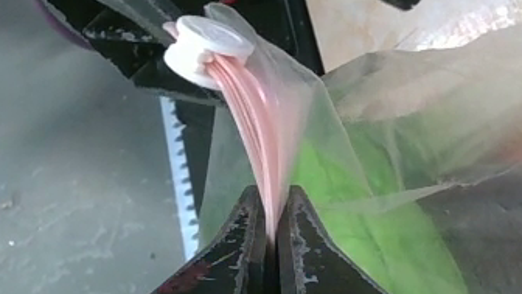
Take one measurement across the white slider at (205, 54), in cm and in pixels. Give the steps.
Physical size ≈ 1.3 cm
Endpoints: (192, 81), (221, 24)
Apparent size = √((221 - 192)² + (81 - 24)²) = 64 px
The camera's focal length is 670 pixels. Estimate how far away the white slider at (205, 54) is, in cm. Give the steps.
Distance from the camera = focal length × physical size / apparent size = 670 × 1.3 / 64 = 13.6 cm
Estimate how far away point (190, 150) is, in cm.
48.9
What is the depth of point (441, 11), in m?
0.430
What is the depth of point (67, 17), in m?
0.193
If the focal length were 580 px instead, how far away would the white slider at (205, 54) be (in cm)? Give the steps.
Distance from the camera = focal length × physical size / apparent size = 580 × 1.3 / 64 = 11.8 cm
